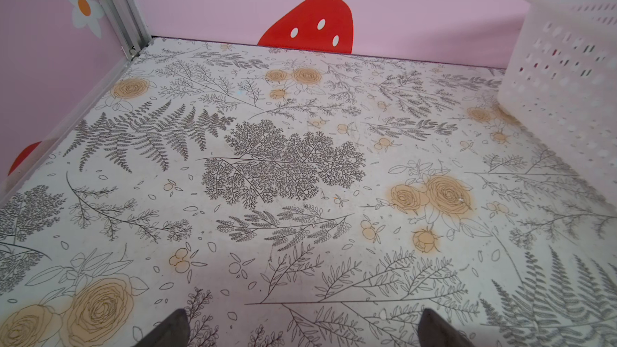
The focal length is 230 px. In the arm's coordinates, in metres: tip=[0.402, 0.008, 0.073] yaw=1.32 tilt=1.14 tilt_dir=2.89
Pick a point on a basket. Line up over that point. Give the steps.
Basket: at (574, 91)
Going straight down, the gripper lands at: (301, 345)
Error right in the image ≈ 0.247 m
Error up in the image ≈ 0.177 m
Image right, in the arm's axes = (cos(yaw), sin(yaw)) = (cos(1.32), sin(1.32)) = (0.248, 0.969)
Image up, in the arm's axes = (-sin(yaw), cos(yaw)) = (-0.969, 0.248)
Move = error right × image right + error up × image up = 0.247 × (0.248, 0.969) + 0.177 × (-0.969, 0.248) = (-0.110, 0.283) m
Goal = tip + move = (0.402, 0.008) + (-0.110, 0.283) = (0.292, 0.291) m
Distance to move = √((-0.110)² + 0.283²) = 0.304 m
Lined up already (within 0.02 m)? 0.304 ≥ 0.02, so no
